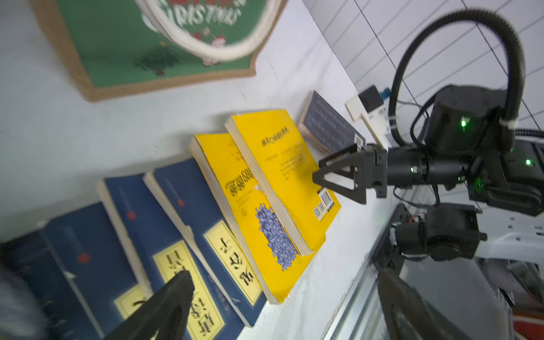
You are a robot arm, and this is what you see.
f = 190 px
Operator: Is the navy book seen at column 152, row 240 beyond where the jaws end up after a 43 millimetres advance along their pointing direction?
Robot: yes
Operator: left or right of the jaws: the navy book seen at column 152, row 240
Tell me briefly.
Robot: Confirmed: left.
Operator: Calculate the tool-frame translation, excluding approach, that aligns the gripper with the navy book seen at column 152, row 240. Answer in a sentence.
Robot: The gripper should go 121 millimetres left and 46 millimetres down.
